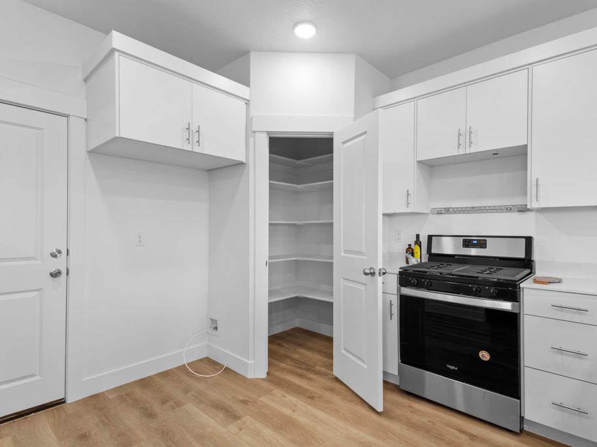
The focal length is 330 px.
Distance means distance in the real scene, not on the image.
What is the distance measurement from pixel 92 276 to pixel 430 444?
2533mm

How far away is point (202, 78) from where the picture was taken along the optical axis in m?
2.49

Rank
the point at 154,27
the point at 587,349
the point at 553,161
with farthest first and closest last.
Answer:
the point at 154,27 → the point at 553,161 → the point at 587,349

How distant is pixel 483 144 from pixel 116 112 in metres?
2.51

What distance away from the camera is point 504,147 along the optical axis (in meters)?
2.32

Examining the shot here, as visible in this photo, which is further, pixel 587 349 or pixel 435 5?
pixel 435 5

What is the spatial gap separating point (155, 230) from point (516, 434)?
116 inches

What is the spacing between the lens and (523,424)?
6.66 feet

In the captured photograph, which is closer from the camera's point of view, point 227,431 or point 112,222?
point 227,431

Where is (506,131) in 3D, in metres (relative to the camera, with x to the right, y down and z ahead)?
(1.47, -0.65, 2.31)

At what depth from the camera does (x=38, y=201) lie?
2.28 m

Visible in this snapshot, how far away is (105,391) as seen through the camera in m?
2.53

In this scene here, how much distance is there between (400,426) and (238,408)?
42.4 inches

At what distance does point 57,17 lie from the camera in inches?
93.4

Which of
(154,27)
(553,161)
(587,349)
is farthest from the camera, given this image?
(154,27)

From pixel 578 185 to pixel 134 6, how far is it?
3184 mm

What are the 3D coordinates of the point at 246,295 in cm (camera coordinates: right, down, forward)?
(-44, 61, 280)

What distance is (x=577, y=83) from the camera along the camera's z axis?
2.05m

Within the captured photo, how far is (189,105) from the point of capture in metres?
2.44

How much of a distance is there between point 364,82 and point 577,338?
8.01 ft

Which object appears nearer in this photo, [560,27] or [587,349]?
[587,349]

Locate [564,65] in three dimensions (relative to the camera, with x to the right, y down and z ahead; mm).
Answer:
(1705, -1016, 2092)

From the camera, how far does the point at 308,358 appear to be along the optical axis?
3.17 metres
